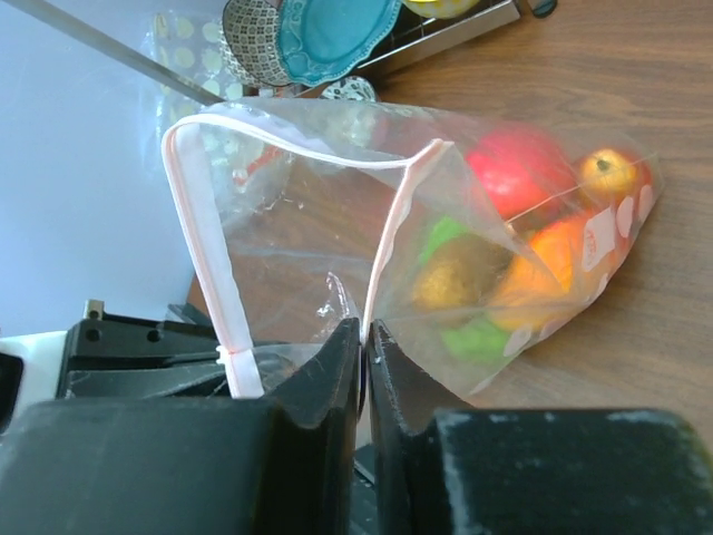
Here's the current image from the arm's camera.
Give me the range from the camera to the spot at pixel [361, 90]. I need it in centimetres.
49.2 cm

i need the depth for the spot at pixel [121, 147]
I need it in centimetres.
65.2 cm

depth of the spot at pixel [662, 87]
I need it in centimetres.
33.5 cm

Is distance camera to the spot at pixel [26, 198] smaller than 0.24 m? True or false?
false

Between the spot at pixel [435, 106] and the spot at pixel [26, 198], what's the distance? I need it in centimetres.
55.3 cm

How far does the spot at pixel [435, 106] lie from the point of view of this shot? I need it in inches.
18.7 in

